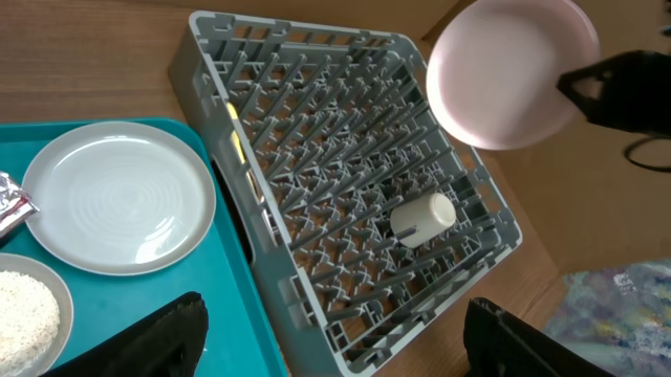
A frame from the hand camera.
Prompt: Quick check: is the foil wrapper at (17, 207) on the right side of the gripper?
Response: No

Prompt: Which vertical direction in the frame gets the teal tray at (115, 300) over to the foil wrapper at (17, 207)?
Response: Up

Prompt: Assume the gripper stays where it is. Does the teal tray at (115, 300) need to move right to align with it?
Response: Yes

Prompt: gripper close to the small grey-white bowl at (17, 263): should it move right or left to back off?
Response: Right

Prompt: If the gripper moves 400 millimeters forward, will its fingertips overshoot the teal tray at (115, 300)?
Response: Yes

